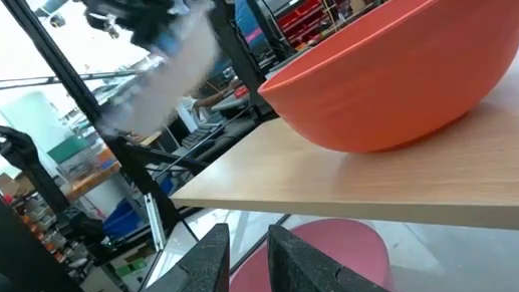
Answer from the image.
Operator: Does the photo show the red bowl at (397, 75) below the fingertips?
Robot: No
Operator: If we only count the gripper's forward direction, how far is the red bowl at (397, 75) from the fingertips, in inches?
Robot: 2.8 inches
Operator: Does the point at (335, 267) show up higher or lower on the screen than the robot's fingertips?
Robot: Lower
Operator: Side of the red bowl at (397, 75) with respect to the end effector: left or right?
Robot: Right
